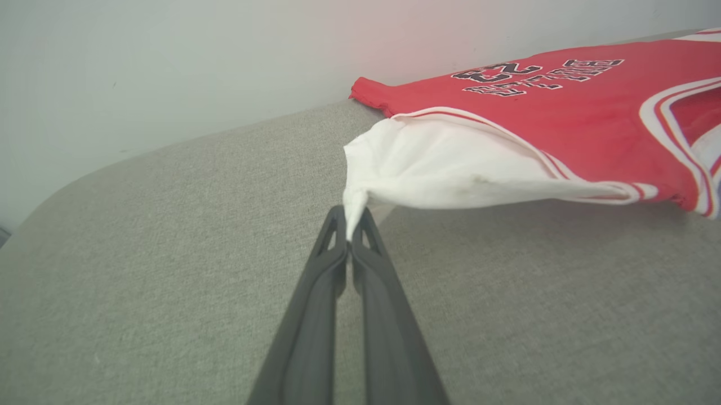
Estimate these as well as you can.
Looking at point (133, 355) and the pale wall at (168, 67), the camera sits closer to point (133, 355).
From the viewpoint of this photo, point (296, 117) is 342 mm away.
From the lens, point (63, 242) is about 233 mm away.
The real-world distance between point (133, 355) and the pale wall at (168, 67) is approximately 424 mm.
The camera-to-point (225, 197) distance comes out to 231 mm.
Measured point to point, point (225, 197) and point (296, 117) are 152 mm apart.
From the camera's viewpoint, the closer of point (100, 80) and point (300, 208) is point (300, 208).
